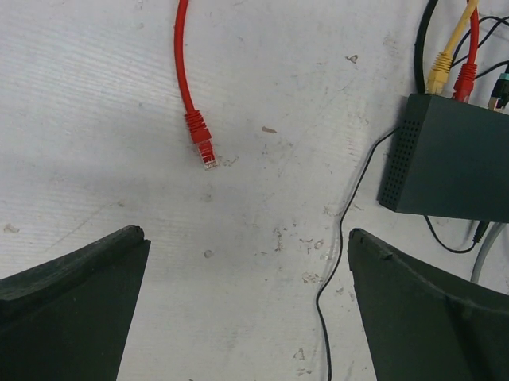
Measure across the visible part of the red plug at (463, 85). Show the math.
Real size ≈ 3.1 cm
Endpoints: (460, 101), (469, 63)
Size in the image = √((469 − 460)² + (101 − 63)²) = 39 px
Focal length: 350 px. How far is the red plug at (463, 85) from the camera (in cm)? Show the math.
Distance = focal length × real size ÷ size in the image = 350 × 3.1 ÷ 39 = 27.8 cm
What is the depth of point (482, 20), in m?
0.310
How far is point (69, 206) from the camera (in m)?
0.238
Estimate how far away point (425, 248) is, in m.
0.351
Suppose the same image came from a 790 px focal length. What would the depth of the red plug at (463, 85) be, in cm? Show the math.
Distance = focal length × real size ÷ size in the image = 790 × 3.1 ÷ 39 = 62.8 cm
